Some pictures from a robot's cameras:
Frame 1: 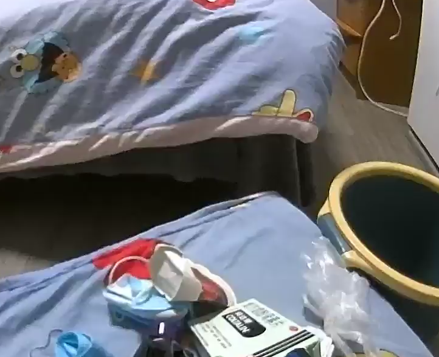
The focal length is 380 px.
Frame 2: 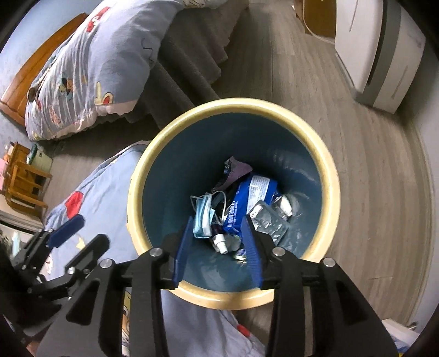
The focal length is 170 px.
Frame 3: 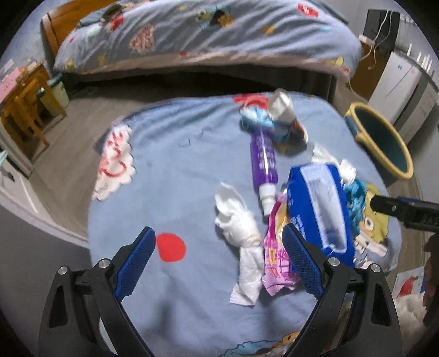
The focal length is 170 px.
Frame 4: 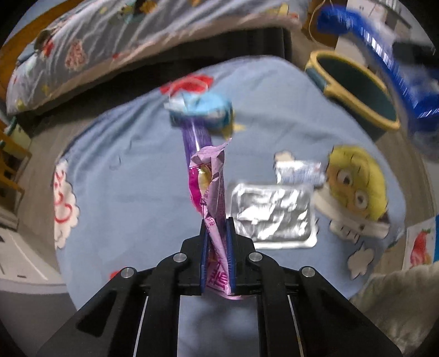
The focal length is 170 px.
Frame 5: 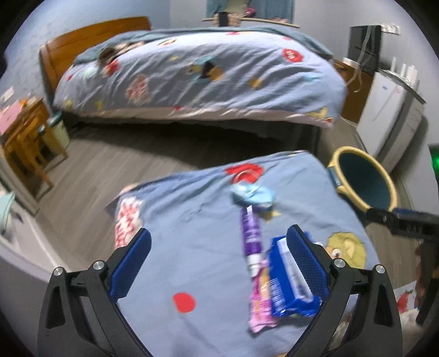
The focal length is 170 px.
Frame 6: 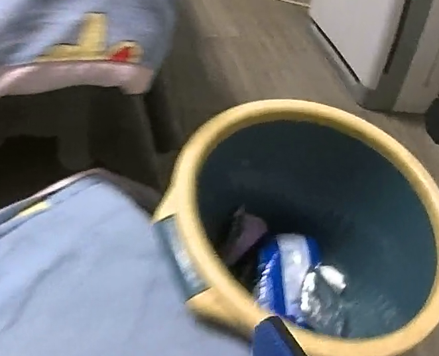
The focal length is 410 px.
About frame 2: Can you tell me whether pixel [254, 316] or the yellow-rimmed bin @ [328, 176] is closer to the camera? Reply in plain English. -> The yellow-rimmed bin @ [328, 176] is nearer.
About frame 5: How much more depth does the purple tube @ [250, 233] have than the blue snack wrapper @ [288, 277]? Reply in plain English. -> 0.066 m, approximately.
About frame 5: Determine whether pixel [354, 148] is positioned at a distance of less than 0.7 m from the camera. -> Yes
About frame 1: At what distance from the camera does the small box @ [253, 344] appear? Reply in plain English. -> Approximately 0.254 m.
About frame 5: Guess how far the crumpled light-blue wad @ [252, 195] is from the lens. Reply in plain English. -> Close to 0.318 m.
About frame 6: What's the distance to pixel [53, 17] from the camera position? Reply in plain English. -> Depth: 0.280 m.
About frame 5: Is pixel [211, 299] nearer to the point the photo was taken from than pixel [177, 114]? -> Yes
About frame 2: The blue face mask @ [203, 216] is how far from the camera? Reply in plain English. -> Depth: 0.307 m.
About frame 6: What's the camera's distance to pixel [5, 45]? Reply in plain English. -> 0.291 m.
